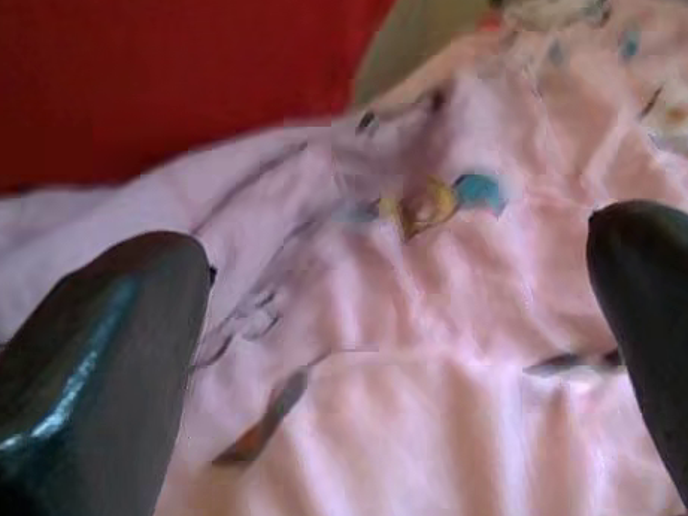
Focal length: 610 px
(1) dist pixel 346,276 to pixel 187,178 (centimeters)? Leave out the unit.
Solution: 13
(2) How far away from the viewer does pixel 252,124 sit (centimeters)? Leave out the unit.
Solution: 53
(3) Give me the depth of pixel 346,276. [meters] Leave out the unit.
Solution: 0.42
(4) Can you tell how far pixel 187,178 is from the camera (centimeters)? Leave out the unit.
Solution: 44
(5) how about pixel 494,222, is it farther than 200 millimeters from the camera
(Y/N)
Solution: Y.
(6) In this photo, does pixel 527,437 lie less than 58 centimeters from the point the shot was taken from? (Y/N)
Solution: Y.
